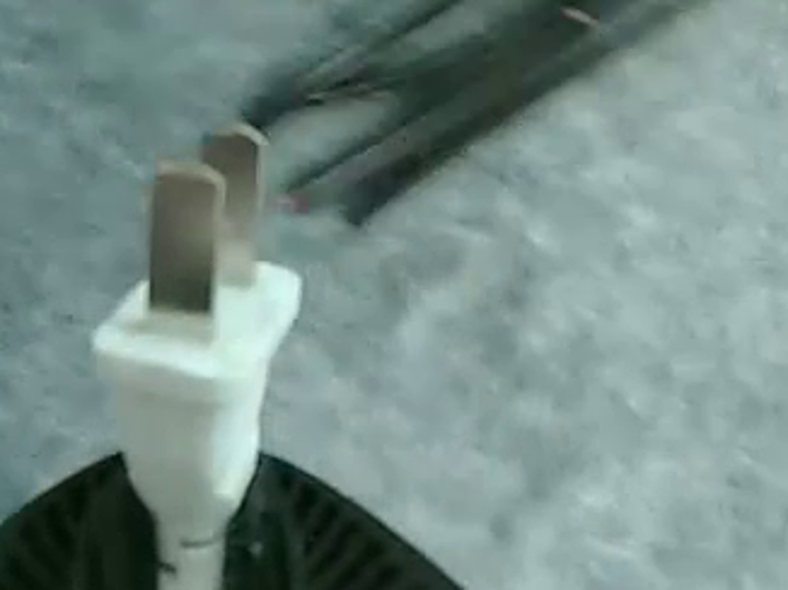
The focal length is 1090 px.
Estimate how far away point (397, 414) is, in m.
0.182
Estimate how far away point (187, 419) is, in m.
0.092
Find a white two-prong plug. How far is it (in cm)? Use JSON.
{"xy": [197, 346], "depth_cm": 8.9}
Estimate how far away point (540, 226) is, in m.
0.189
